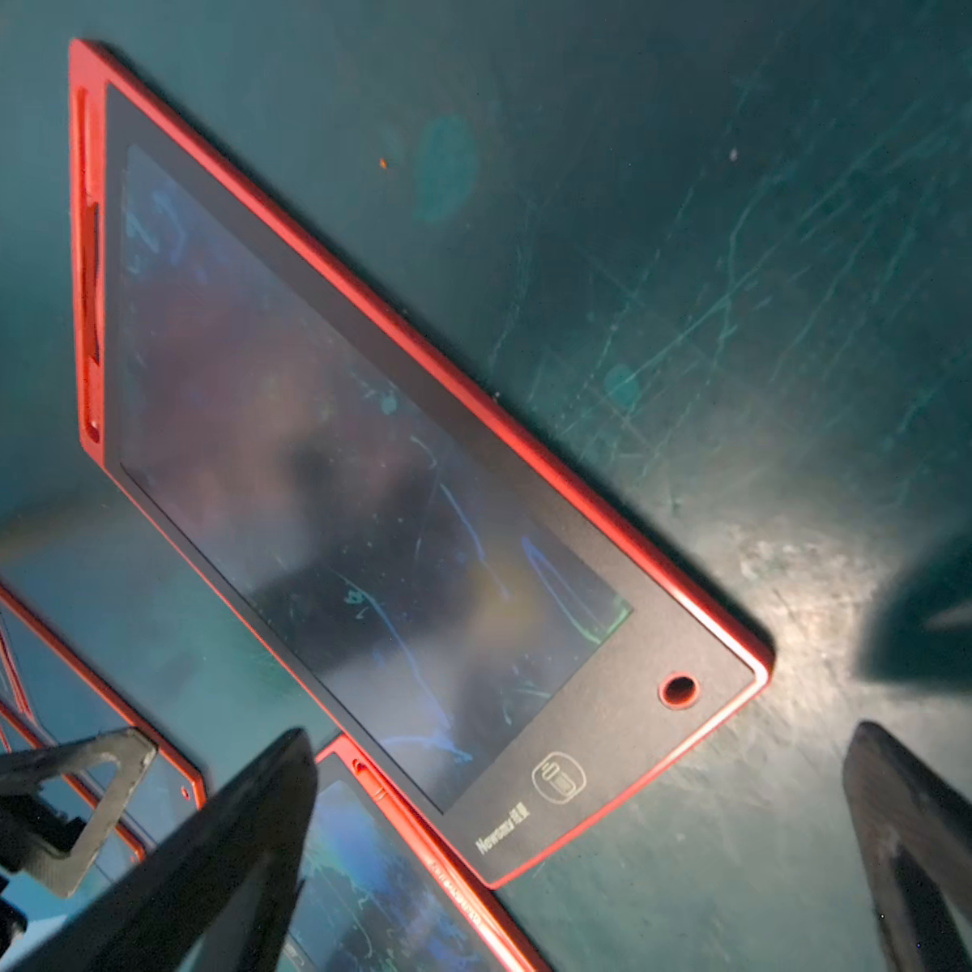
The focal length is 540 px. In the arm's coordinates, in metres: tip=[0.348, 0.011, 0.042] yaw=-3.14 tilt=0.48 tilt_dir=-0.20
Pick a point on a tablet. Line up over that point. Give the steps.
Tablet: pixel (515, 653)
Going straight down, the gripper lands at: (654, 658)
Gap right in the image ≈ -0.038 m
Gap up in the image ≈ -0.015 m
Image right, in the arm's axes = (cos(yaw), sin(yaw)) = (cos(-3.14), sin(-3.14)) = (-1.000, -0.002)
Image up, in the arm's axes = (-sin(yaw), cos(yaw)) = (0.002, -1.000)
Move = gap right × image right + gap up × image up = -0.038 × (-1.000, -0.002) + (-0.015) × (0.002, -1.000) = (0.038, 0.015) m
Target = tip + move = (0.348, 0.011) + (0.038, 0.015) = (0.386, 0.026) m
Length of the move = √(0.038² + 0.015²) = 0.041 m
Lined up to begin with (within 0.02 m)? 0.041 ≥ 0.02, so no
